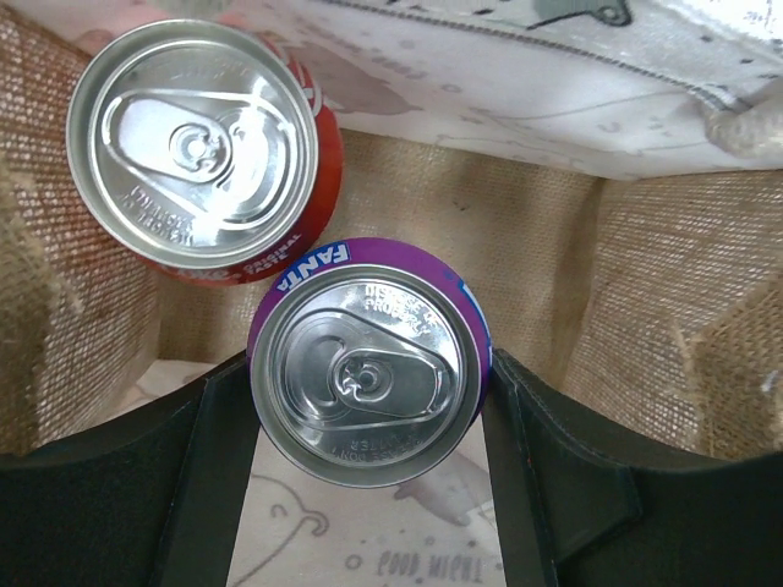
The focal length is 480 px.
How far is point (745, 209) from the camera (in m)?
0.138
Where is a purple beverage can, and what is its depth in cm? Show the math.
Position in the image: (371, 345)
Edges: (369, 239), (369, 487)
Size in the image = 487 - 239 = 248 px
Actual size: about 6.0 cm
Depth = focal length * actual size / size in the image = 480 * 6.0 / 248 = 11.6 cm
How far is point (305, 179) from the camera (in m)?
0.109
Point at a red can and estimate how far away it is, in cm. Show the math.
Position in the image: (204, 146)
Edges: (134, 249), (276, 47)
Size in the image = sqrt((276 - 134)^2 + (249 - 47)^2) = 247 px
Actual size: about 5.4 cm
Depth = focal length * actual size / size in the image = 480 * 5.4 / 247 = 10.5 cm
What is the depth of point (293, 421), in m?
0.114
